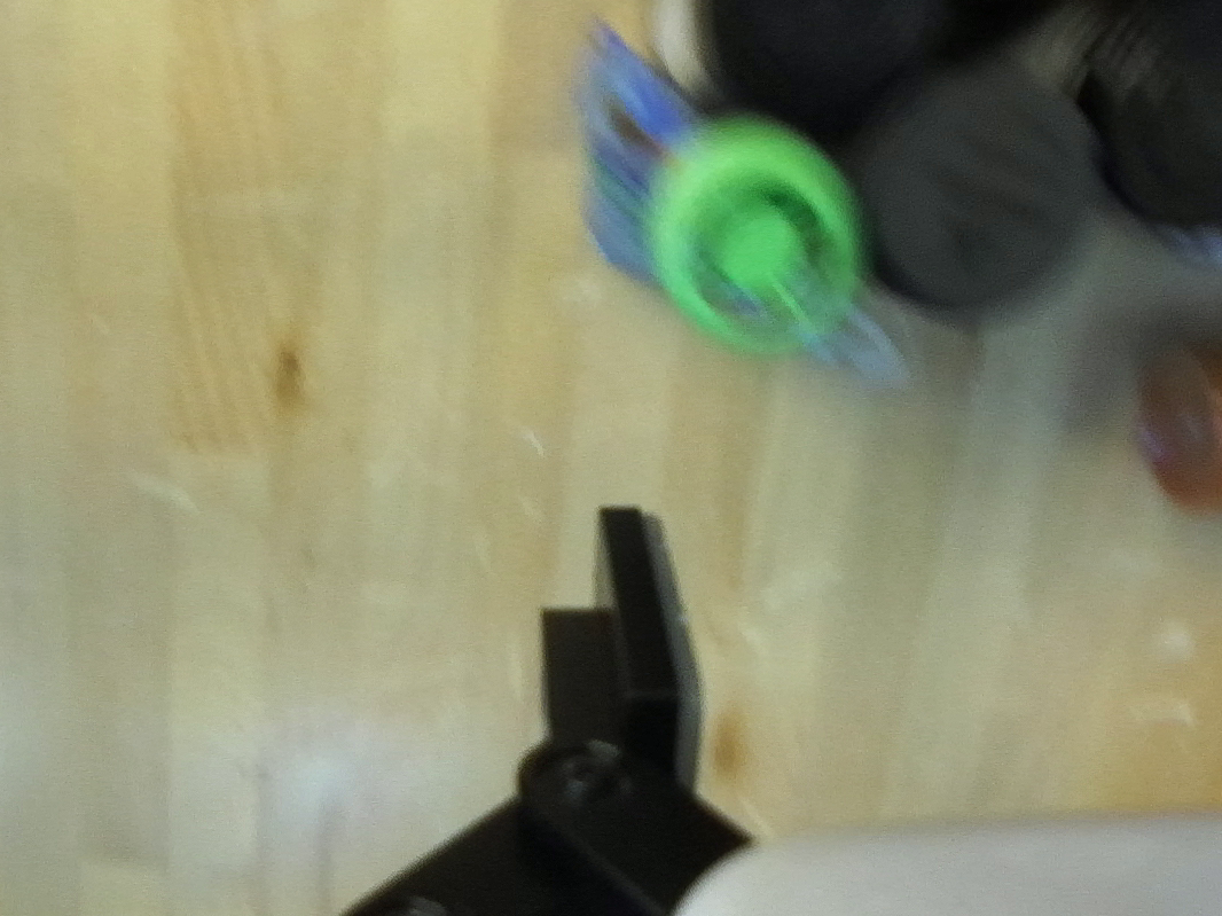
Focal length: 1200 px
* **width of the lt-green cap near (752,208) in scene (cm):** 3.7
* **the lt-green cap near (752,208) camera range (cm):** 18.3
